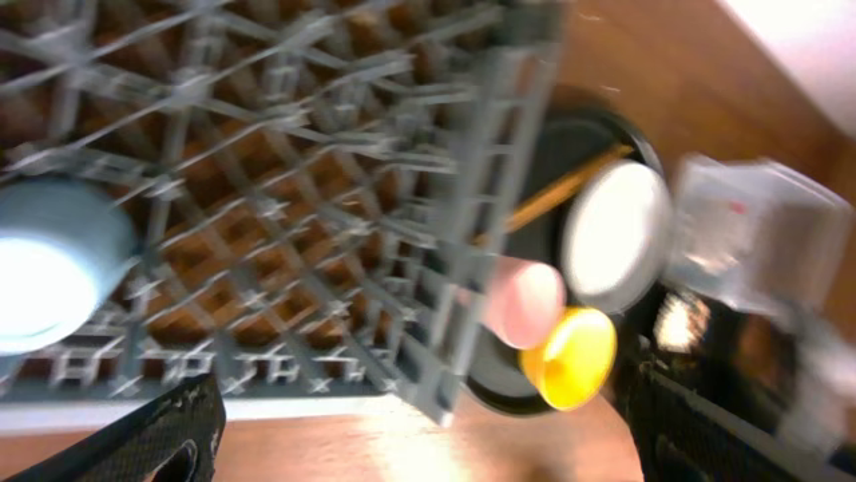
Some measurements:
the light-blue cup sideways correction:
left: 160 mm
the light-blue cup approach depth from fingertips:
102 mm
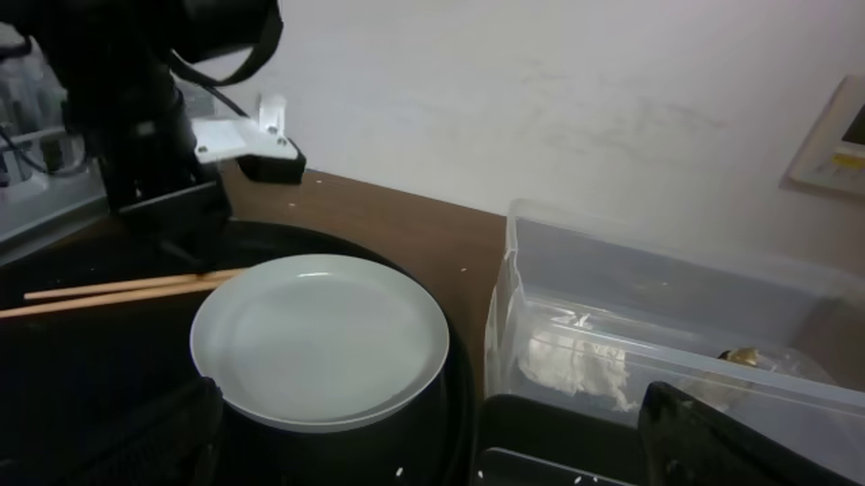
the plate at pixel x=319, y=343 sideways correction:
left: 85 mm
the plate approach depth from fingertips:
202 mm
